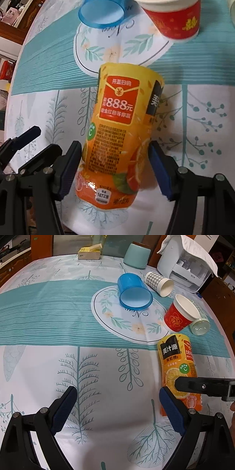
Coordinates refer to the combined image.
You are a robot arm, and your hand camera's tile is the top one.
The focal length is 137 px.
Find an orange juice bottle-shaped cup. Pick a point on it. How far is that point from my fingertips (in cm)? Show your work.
Where the fingertips would meet: pixel (115, 145), depth ≈ 12.9 cm
Orange juice bottle-shaped cup: pixel (119, 139), depth ≈ 9.5 cm
Forward = object depth - fingertip depth = 9.5 - 12.9 = -3.4 cm
Right of the fingertips ≈ 0.2 cm
Down from the fingertips ≈ -1.4 cm
Distance = √(forward² + right² + down²) = √((-3.4)² + 0.2² + (-1.4)²) = 3.7 cm
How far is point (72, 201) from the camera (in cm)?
18.0
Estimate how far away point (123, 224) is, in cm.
12.9
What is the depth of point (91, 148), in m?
0.100
